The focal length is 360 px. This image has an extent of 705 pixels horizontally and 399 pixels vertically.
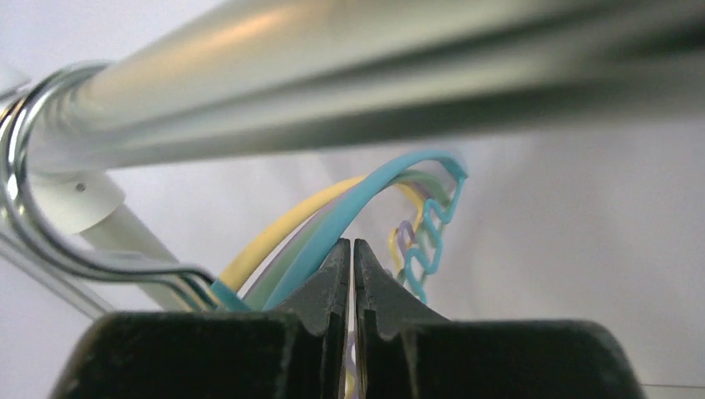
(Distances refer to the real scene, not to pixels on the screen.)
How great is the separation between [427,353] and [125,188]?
0.51m

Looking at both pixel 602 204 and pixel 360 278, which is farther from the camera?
pixel 602 204

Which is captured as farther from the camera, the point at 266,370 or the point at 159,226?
the point at 159,226

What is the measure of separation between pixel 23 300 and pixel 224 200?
0.46 metres

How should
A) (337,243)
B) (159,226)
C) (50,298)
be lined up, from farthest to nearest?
(50,298) → (159,226) → (337,243)

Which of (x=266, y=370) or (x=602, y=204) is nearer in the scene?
(x=266, y=370)

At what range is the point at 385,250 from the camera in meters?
0.42

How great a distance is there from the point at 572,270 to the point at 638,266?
2.12 inches

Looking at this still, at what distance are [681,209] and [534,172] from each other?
11.5cm

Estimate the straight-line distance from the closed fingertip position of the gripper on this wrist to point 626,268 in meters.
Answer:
0.32

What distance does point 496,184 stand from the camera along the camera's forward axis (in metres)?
0.31

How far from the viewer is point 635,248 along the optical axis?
316 millimetres

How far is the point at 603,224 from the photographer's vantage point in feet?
1.01

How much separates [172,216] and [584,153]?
1.496 ft

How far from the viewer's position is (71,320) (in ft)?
2.08

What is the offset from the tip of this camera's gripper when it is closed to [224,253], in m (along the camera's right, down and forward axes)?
(-0.175, 0.056, 0.331)

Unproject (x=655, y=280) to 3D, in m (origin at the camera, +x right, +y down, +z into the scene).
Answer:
(0.282, 0.076, 0.334)

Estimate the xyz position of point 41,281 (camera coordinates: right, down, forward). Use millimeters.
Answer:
(-534, 138, 602)

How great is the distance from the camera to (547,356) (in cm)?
3.1

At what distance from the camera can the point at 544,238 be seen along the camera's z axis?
33.7 centimetres

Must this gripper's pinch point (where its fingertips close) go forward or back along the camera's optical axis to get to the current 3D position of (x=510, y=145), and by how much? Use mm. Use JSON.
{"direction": "forward", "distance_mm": 136}

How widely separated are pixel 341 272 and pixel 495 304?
37.1 cm

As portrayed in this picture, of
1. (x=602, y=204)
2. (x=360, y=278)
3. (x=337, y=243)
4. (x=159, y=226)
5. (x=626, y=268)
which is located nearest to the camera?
(x=360, y=278)

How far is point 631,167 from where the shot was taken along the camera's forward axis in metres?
0.27

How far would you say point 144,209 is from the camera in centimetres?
46.3

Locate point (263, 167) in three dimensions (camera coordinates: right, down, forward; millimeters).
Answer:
(-98, -34, 381)

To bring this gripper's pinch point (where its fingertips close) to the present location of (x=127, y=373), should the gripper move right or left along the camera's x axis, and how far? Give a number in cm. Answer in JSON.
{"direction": "left", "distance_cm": 1.8}
